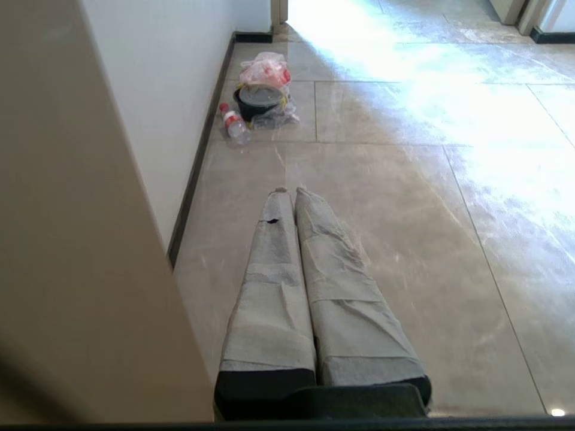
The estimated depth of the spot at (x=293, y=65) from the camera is 1679 millimeters.
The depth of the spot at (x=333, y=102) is 1473 millimeters.
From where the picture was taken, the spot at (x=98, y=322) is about 251 millimeters away.
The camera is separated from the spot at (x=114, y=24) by 607 millimeters.
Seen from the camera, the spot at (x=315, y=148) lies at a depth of 1277 millimeters.
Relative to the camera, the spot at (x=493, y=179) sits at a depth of 1186 millimeters.
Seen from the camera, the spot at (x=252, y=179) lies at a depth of 1162 millimeters.
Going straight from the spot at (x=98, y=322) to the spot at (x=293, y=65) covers 1601 millimeters.
